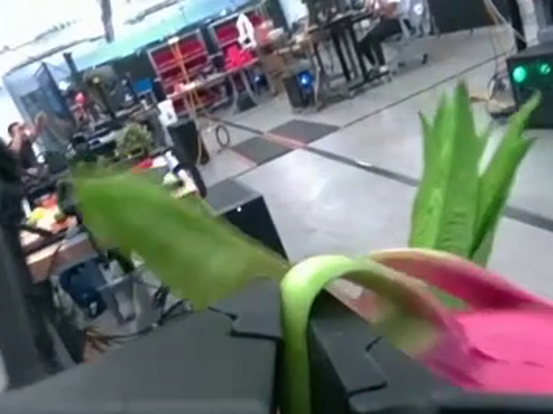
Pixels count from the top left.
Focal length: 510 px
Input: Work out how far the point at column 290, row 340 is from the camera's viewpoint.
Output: 8.7 cm
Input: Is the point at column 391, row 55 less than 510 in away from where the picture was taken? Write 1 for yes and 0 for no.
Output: 1
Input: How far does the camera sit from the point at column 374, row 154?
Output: 416.5 cm
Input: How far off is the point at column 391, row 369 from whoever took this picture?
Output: 6.6 cm
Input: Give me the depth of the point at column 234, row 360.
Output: 6.7 cm
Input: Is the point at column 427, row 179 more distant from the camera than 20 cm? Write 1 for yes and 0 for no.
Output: 1
